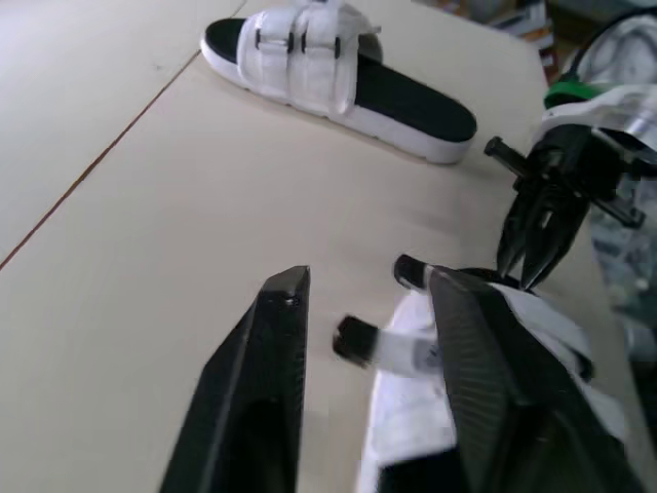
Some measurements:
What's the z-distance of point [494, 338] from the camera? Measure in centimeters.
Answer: 6.7 cm
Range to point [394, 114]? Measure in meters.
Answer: 0.339 m
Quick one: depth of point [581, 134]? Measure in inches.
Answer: 9.2 in
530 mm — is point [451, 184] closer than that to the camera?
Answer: yes
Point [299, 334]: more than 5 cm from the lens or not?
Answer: yes
